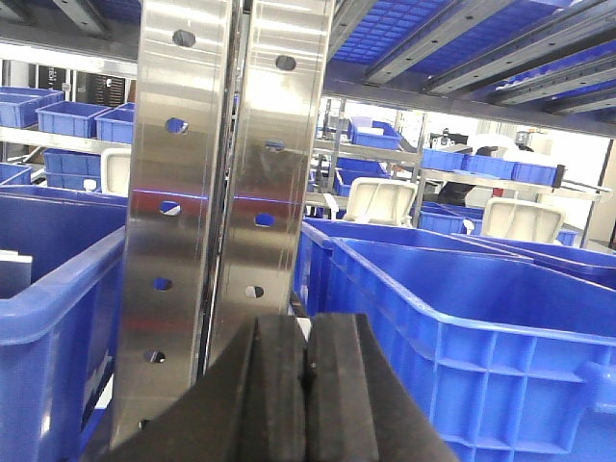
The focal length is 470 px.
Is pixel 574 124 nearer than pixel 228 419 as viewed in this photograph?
No

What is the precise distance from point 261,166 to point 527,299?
0.568m

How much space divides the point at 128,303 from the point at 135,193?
7.3cm

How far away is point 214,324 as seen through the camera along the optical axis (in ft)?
1.047

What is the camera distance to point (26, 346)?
0.755ft

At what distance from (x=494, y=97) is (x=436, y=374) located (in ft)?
3.161

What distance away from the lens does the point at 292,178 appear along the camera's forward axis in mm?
298

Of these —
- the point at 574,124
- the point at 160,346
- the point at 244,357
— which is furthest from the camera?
the point at 574,124

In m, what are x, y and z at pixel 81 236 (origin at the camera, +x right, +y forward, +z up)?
(-0.301, 0.672, -0.038)

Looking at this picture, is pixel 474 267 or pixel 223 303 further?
pixel 474 267

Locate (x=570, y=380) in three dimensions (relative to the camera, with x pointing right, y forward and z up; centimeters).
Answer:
(18.9, 32.7, -11.8)

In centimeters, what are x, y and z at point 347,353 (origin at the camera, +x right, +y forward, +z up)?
(1.1, 9.5, -2.9)

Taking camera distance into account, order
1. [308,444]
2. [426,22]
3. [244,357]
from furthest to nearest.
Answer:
[426,22] → [244,357] → [308,444]

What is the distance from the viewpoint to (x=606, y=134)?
1.166 m

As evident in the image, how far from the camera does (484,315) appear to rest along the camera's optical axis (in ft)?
2.401

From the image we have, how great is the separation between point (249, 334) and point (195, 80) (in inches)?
7.75

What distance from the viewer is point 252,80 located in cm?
27.8

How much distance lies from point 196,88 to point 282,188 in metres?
0.079

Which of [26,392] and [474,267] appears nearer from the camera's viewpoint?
[26,392]

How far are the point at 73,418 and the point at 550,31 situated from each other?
746 mm

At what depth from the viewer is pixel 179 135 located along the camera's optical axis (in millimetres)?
273

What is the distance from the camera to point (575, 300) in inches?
24.15

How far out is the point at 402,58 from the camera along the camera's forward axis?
2.769 ft
